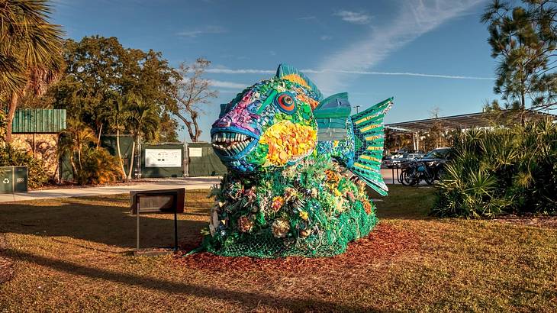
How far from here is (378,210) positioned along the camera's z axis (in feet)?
34.6

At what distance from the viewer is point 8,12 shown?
254 inches

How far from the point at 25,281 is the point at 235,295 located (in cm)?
272

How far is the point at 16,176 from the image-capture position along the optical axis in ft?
53.4

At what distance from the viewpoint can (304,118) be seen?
5.22 metres

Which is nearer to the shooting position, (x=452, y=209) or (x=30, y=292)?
(x=30, y=292)

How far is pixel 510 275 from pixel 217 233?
3.71 meters

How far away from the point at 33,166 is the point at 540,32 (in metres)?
21.1

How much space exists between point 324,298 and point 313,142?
2.06m

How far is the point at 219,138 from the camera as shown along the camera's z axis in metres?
4.83

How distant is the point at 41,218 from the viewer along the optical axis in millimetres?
10023

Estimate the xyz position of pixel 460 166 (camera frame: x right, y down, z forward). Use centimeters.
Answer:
(402, 23, 882)

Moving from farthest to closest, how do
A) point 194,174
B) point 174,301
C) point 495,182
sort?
point 194,174 > point 495,182 > point 174,301

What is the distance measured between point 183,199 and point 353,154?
283 cm

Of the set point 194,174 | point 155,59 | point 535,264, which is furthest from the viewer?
point 155,59

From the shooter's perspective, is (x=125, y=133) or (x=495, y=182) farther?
(x=125, y=133)

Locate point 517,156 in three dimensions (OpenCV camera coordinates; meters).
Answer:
(5.25, 0.01, 8.77)

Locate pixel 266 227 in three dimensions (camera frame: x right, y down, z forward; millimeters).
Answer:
(-158, 951, 5320)

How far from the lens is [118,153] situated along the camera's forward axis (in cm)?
2173

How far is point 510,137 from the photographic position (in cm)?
913

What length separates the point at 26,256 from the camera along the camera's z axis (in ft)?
20.4

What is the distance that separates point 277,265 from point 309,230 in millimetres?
626

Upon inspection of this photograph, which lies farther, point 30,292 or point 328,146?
point 328,146
